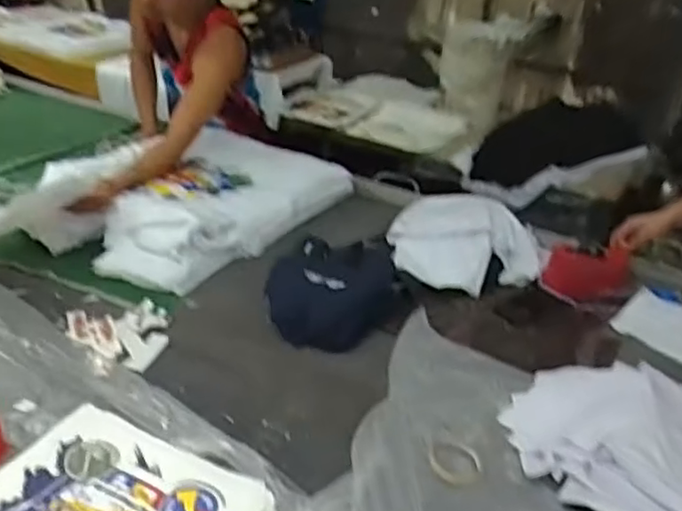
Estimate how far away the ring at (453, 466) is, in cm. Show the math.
Endpoints: (429, 462), (481, 462)
Real size ≈ 8.0 cm
Size in pixels = 481 − 429 = 52 px
Focal length ≈ 660 px
Distance = focal length × real size ÷ size in pixels = 660 × 8.0 ÷ 52 = 101.5 cm
